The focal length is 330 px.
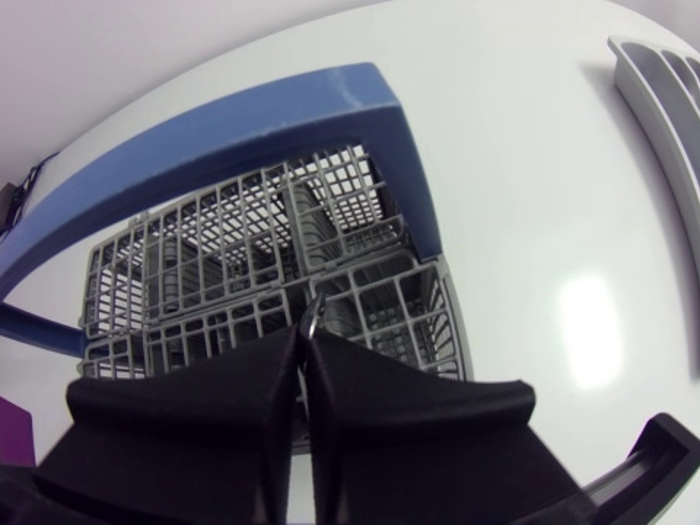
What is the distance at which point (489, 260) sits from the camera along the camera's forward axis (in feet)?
0.802

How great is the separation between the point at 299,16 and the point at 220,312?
1.605ft

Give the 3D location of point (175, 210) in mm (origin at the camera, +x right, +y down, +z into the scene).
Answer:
(-104, -31, 177)

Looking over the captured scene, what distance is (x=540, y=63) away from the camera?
0.292m

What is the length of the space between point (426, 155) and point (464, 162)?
36mm

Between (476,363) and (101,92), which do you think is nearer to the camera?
(476,363)

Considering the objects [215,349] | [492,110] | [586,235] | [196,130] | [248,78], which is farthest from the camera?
[248,78]

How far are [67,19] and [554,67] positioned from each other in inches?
27.88

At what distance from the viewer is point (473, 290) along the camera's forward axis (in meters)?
0.240

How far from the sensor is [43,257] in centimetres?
5.8

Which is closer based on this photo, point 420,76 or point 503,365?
point 503,365

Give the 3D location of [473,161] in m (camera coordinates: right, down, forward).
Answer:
(0.113, -0.088, 0.274)

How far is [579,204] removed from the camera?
0.779 ft

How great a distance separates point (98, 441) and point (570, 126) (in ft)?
1.263

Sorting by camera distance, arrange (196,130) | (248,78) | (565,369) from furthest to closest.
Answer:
1. (248,78)
2. (565,369)
3. (196,130)

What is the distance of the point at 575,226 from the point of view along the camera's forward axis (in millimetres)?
234

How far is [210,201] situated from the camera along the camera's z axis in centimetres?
17.5

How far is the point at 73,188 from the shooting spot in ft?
0.182

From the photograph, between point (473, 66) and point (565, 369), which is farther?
point (473, 66)

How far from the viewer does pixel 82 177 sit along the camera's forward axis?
5.6cm

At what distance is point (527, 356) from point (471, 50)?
33.5 centimetres

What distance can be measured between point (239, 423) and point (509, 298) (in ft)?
0.771

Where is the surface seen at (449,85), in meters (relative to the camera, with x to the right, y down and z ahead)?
(0.112, -0.186, 0.308)
